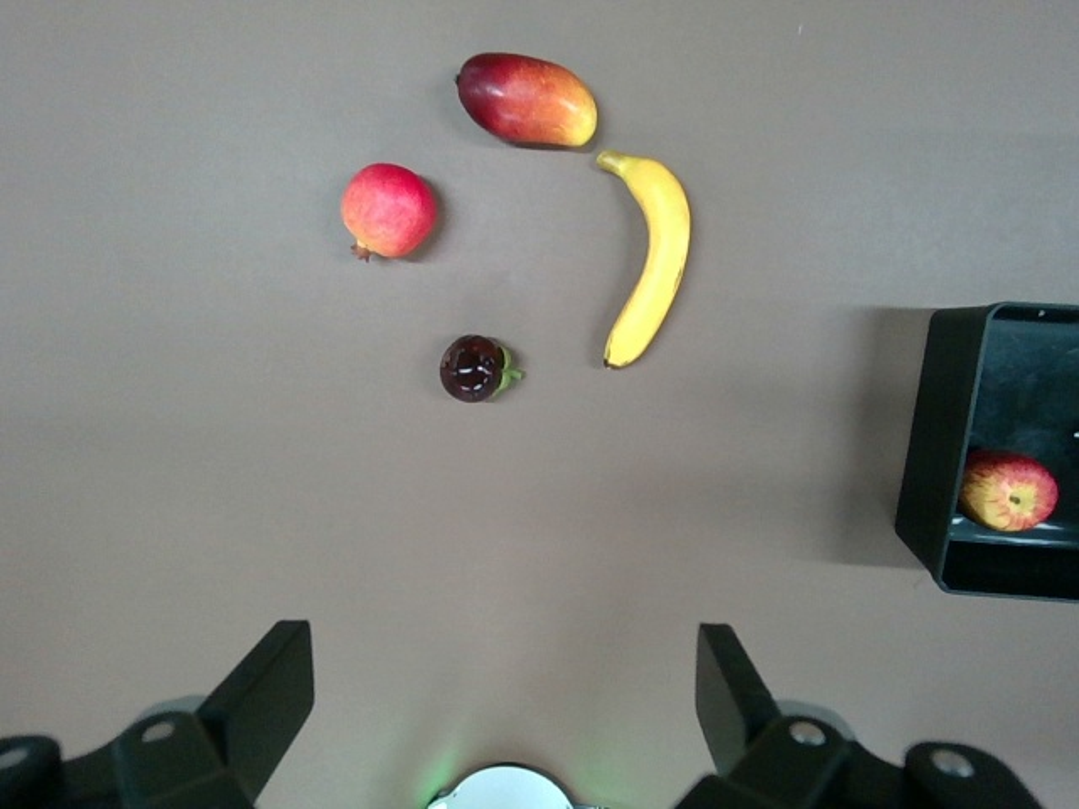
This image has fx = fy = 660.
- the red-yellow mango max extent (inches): 4.6
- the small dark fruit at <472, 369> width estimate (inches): 2.7
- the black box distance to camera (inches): 21.5
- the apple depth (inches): 21.8
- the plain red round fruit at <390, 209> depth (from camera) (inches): 21.4
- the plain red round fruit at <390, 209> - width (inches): 3.2
